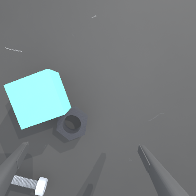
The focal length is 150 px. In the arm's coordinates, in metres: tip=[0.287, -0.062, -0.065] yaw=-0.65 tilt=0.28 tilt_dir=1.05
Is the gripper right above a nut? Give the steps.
Nut: at (69, 131)
Going straight down, the gripper lands at: (85, 133)
Gap right in the image ≈ -0.014 m
Gap up in the image ≈ -0.001 m
Image right, in the arm's axes = (cos(yaw), sin(yaw)) = (cos(-0.65), sin(-0.65)) = (0.796, -0.605)
Image up, in the arm's axes = (-sin(yaw), cos(yaw)) = (0.605, 0.796)
Move = gap right × image right + gap up × image up = -0.014 × (0.796, -0.605) + (-0.001) × (0.605, 0.796) = (-0.012, 0.008) m
New position = tip + move = (0.287, -0.062) + (-0.012, 0.008) = (0.275, -0.054) m
Length of the move = √((-0.012)² + 0.008²) = 0.014 m
Lined up (within 0.02 m)? 0.014 < 0.02, so yes
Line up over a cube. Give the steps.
Cube: at (38, 98)
Going straight down, the gripper lands at: (85, 133)
Gap right in the image ≈ -0.034 m
Gap up in the image ≈ 0.032 m
Image right, in the arm's axes = (cos(yaw), sin(yaw)) = (cos(-0.65), sin(-0.65)) = (0.796, -0.605)
Image up, in the arm's axes = (-sin(yaw), cos(yaw)) = (0.605, 0.796)
Move = gap right × image right + gap up × image up = -0.034 × (0.796, -0.605) + 0.032 × (0.605, 0.796) = (-0.008, 0.046) m
New position = tip + move = (0.287, -0.062) + (-0.008, 0.046) = (0.279, -0.016) m
Length of the move = √((-0.008)² + 0.046²) = 0.047 m
Already lined up (within 0.02 m)? 0.047 ≥ 0.02, so no
